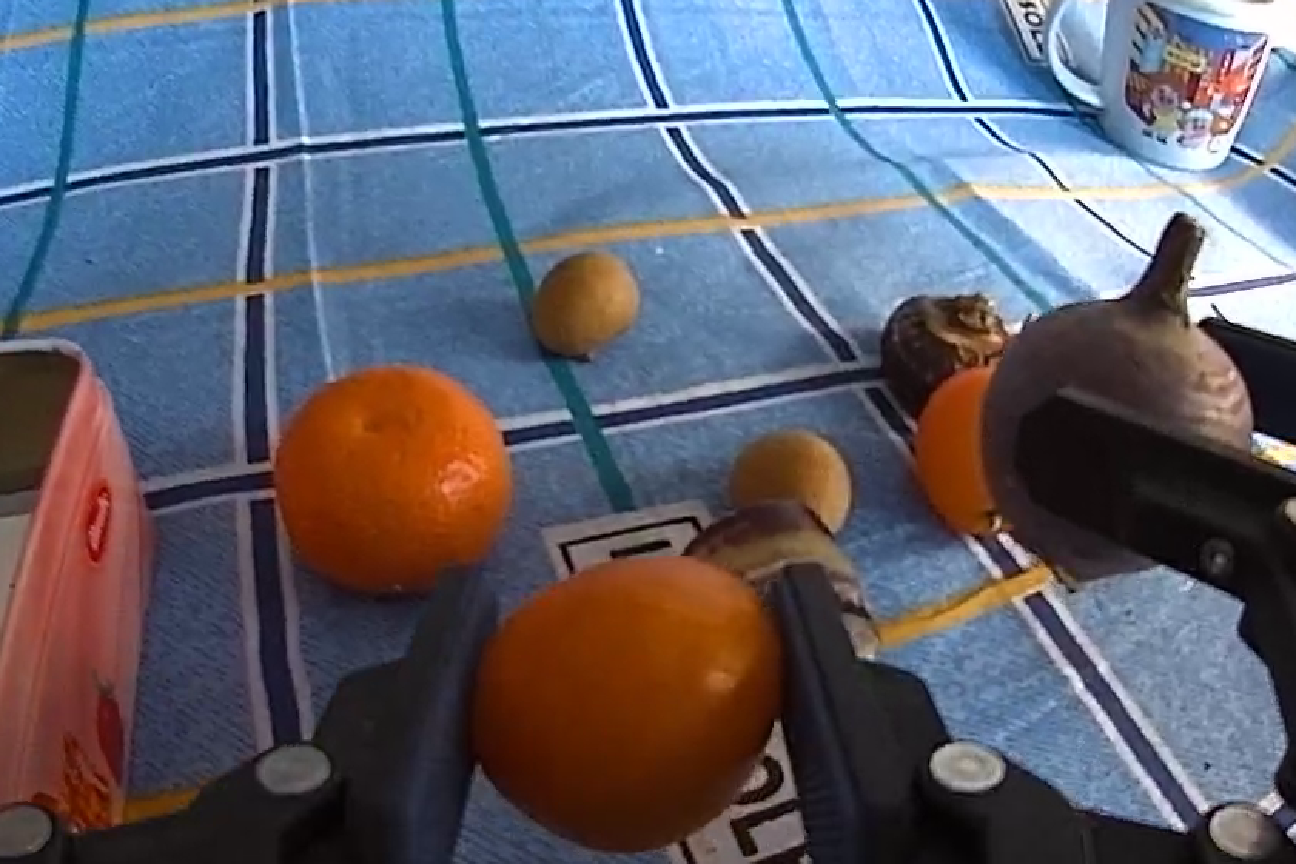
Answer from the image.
Query: From this camera angle, which side of the small orange at 387,470 should you search to find the dark brown fruit at 934,338: left or right?
Result: right
Query: To narrow the gap between the small orange at 387,470 and the dark brown fruit at 934,338 by nudging only the dark brown fruit at 934,338, which side of the dark brown fruit at 934,338 do you touch, right or left, in the camera's view?
Result: right
